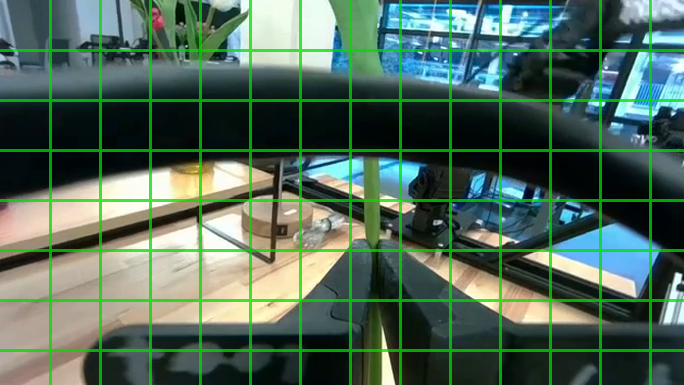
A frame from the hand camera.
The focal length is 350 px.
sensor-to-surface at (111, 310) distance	43cm.
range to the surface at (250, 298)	48cm.
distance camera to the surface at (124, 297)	45cm.
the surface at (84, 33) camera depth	358cm.
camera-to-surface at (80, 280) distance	47cm.
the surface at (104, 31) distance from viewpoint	355cm.
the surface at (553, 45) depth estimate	40cm.
